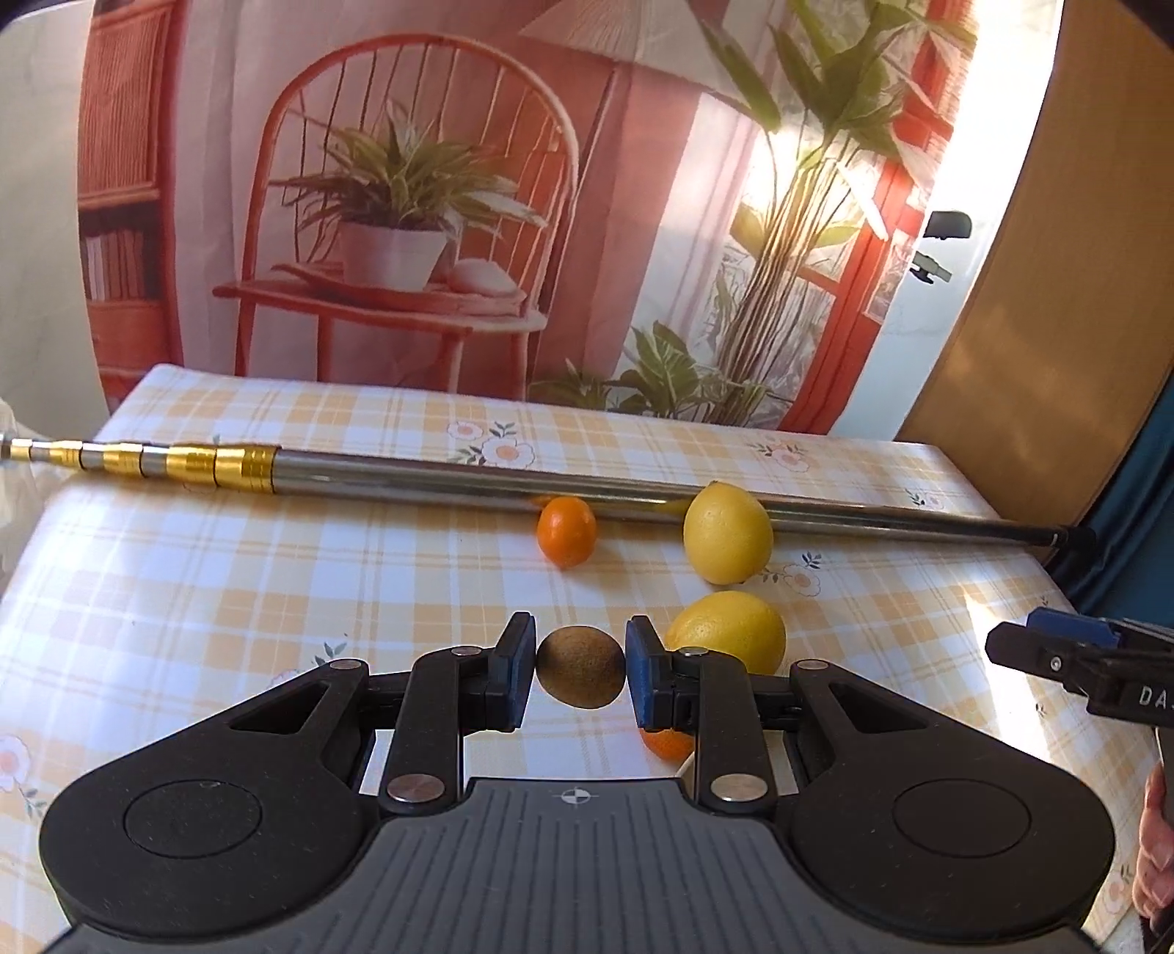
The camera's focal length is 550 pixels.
(1) Is the tangerine wider than 2 cm in width? Reply YES or NO.
Solution: YES
(2) If someone dragged the tangerine to the kiwi, would that drag bring the object closer to the camera or farther from it?
Solution: closer
(3) Considering the location of the tangerine at (567, 530), what displacement along the camera's left/right, up/down and forward/back would the lemon at (726, 541) need to reach it? Report lengths in cm. A rough figure will do. Positive means right and up and forward.
Solution: -9, 1, 0
